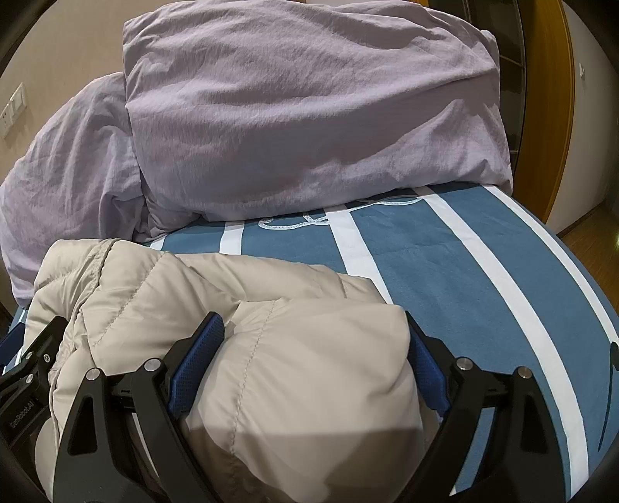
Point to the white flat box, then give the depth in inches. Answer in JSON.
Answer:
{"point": null, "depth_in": null}
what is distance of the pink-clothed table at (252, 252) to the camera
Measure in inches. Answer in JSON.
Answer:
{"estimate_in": null}
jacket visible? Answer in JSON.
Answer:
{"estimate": true}
